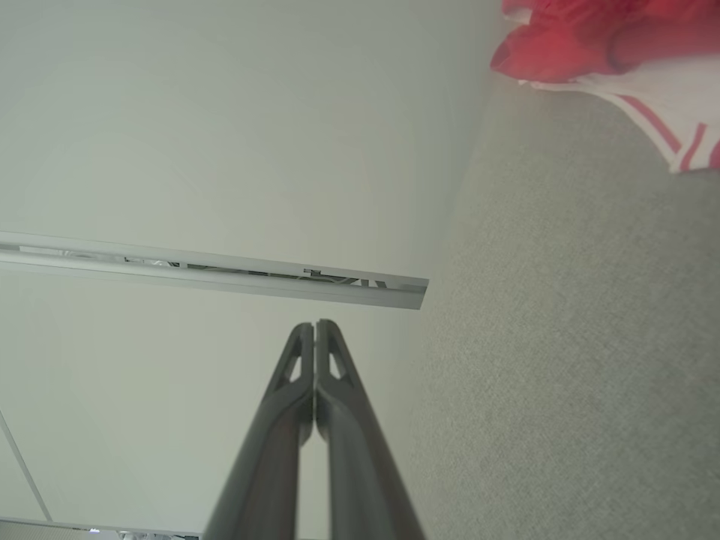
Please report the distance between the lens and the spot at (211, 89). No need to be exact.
57cm
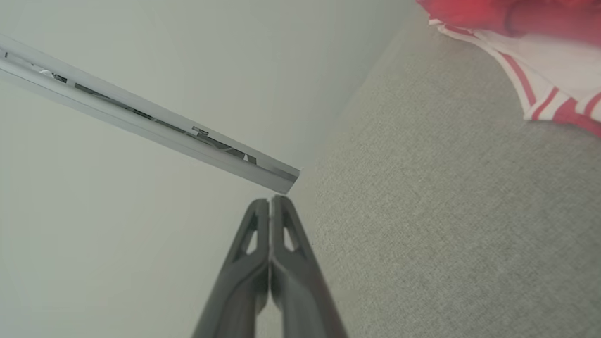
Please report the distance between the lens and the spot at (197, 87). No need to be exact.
67cm
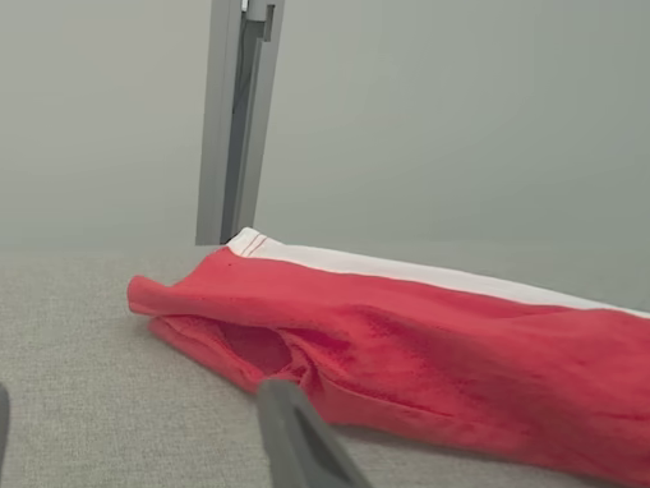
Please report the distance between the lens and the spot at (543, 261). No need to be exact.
50cm
